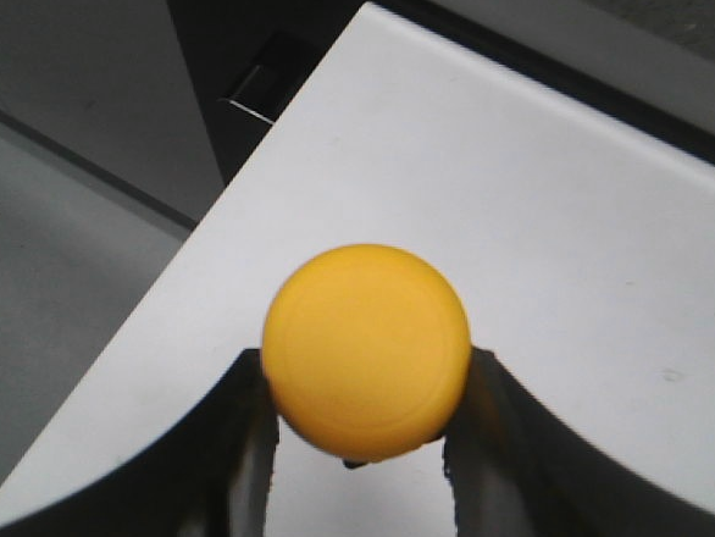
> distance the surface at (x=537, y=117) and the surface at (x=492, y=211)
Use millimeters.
about 68 mm
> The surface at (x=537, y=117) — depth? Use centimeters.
about 33.4 cm
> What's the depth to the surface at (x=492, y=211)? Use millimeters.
about 307 mm
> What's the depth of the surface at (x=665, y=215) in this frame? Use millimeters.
about 315 mm
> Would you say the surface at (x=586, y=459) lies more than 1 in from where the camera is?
yep
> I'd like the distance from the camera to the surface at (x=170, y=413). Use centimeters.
about 25.6 cm
